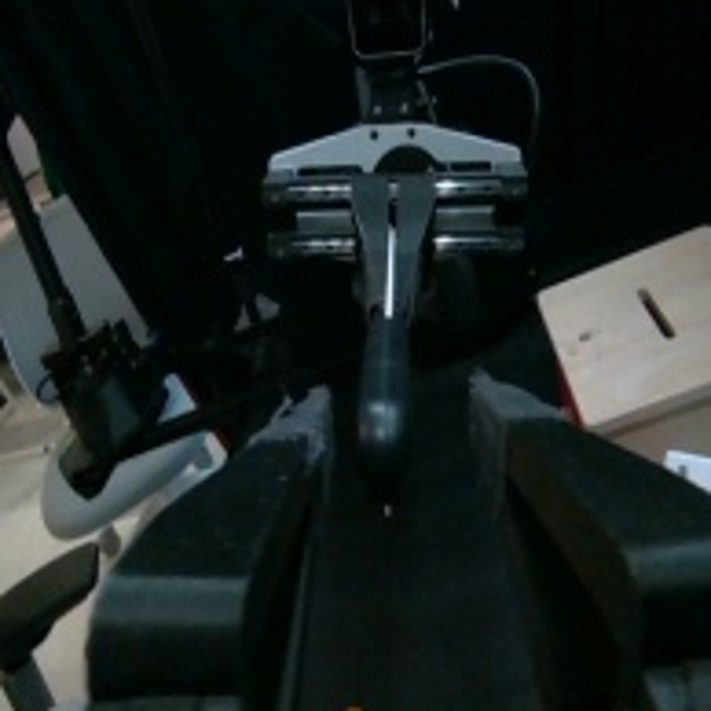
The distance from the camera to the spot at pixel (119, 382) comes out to 682 millimetres.
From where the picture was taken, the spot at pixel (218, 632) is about 73 millimetres away.
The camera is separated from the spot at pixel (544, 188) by 788 millimetres.
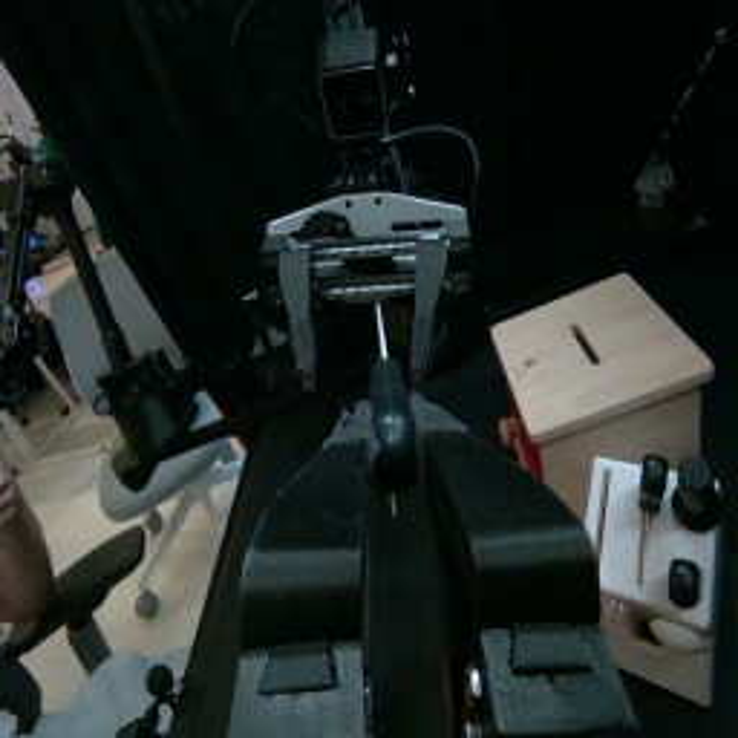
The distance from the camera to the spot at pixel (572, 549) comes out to 74 millimetres.
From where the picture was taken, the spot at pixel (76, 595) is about 689 millimetres away.
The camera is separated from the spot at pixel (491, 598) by 72 millimetres.
